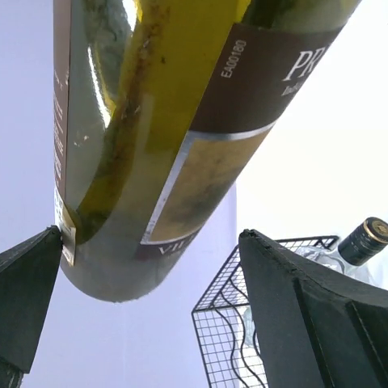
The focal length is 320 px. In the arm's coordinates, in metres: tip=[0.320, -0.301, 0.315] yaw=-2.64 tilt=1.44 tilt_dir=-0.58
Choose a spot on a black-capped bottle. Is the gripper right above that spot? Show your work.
Black-capped bottle: pixel (365, 240)
Going straight down, the gripper lands at: (152, 237)
Error right in the image: about -0.092 m, after correcting for the viewing angle (in raw pixels, the point is right of the landing spot)
Error up in the image: about 0.007 m
Image right, in the arm's axes = (cos(yaw), sin(yaw)) = (cos(-2.64), sin(-2.64)) = (-0.877, -0.481)
Image up, in the arm's axes = (-sin(yaw), cos(yaw)) = (0.481, -0.877)
Move = error right * image right + error up * image up = -0.092 * (-0.877, -0.481) + 0.007 * (0.481, -0.877) = (0.084, 0.038) m
Goal = tip + move = (0.320, -0.301) + (0.084, 0.038) = (0.404, -0.263) m
Distance to move = sqrt(0.084^2 + 0.038^2) = 0.092 m
Lined up (within 0.02 m)? 0.092 >= 0.02, so no
